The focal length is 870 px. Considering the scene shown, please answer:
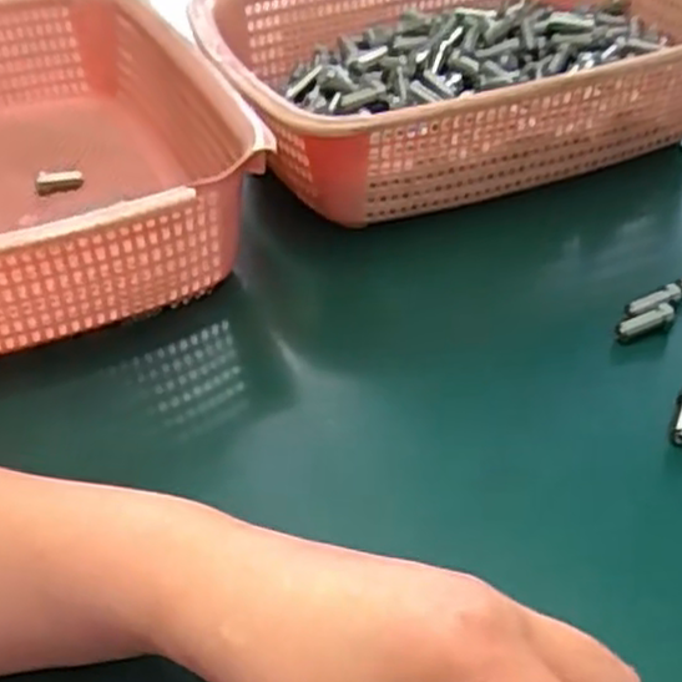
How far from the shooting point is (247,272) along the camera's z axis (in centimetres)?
47.8

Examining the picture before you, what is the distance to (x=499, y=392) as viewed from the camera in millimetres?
429

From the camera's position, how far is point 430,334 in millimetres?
470

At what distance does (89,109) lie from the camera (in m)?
0.603

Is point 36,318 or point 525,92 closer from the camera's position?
point 36,318

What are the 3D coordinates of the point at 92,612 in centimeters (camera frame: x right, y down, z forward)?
(-6.8, 7.5, 22.7)

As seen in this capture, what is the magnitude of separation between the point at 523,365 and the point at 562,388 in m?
0.029

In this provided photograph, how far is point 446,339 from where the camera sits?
0.464 metres

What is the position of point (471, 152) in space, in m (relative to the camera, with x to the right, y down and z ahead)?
(0.066, -0.092, 0.463)

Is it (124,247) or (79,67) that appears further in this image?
(79,67)

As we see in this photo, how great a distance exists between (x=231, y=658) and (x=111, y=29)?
1.555ft

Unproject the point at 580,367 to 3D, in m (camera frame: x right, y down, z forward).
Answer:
(0.109, 0.014, 0.403)

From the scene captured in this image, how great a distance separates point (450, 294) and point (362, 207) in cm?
7.1

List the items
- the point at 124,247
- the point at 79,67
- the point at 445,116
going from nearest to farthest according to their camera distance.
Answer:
the point at 124,247 → the point at 445,116 → the point at 79,67

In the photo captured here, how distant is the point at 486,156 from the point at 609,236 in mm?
84

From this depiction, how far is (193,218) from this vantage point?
392mm

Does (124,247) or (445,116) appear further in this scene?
(445,116)

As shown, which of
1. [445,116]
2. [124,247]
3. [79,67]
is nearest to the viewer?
[124,247]

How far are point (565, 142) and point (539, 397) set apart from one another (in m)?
0.149

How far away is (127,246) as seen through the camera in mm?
387

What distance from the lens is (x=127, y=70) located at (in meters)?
0.581

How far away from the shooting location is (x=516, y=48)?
553 mm

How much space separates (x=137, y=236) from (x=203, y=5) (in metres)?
0.223
